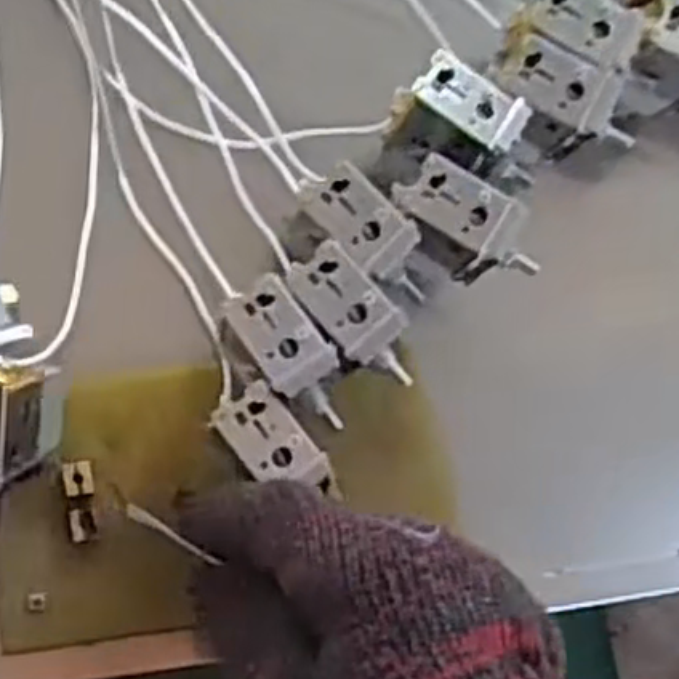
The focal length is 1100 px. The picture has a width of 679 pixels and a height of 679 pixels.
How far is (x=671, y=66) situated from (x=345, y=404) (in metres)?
0.17

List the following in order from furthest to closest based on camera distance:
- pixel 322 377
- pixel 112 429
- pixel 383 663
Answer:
pixel 112 429, pixel 322 377, pixel 383 663

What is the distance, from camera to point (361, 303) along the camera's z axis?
0.37 meters

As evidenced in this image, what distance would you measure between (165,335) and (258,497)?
0.11m

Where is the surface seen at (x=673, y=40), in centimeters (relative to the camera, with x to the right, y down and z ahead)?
(11.6, -10.3, 42.3)

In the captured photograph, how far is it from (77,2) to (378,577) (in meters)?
0.26

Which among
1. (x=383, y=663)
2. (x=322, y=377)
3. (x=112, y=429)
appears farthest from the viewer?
(x=112, y=429)

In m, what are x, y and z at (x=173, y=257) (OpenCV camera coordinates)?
(-0.064, -0.031, 0.423)

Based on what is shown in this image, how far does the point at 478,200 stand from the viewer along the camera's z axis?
0.39 metres

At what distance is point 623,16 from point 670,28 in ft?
0.06

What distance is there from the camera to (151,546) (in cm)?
39.4

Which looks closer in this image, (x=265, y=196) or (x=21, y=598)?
(x=21, y=598)

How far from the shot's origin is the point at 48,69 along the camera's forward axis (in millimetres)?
422

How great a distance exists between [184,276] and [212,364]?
0.04m

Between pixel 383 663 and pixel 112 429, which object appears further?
pixel 112 429

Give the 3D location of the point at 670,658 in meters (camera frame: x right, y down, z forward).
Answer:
(0.375, 0.366, 1.268)

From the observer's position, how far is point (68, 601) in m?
0.39

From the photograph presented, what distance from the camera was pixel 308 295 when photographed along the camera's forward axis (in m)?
0.37

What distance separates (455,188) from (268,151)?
0.262 feet

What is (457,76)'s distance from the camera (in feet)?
1.32

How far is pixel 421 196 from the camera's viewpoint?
0.39m

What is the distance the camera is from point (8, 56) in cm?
41.8
